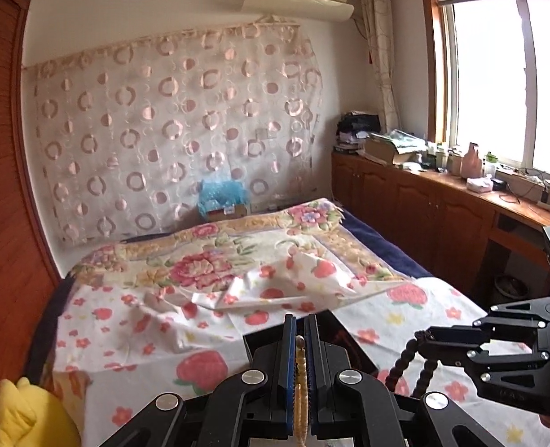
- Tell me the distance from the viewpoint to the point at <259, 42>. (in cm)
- 179.5cm
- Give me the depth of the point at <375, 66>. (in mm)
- 1874mm
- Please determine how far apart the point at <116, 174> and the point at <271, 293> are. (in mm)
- 1563mm
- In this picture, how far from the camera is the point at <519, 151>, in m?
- 1.197m
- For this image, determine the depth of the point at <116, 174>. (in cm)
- 177.7cm
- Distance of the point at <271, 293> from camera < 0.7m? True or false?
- False
